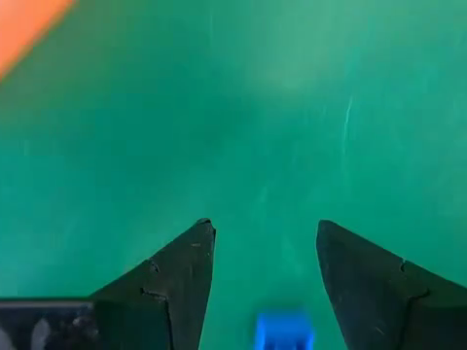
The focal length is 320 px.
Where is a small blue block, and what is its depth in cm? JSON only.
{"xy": [284, 329], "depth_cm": 21.5}
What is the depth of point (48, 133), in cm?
16.3
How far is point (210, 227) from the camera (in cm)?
9.9
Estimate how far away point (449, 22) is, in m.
0.178
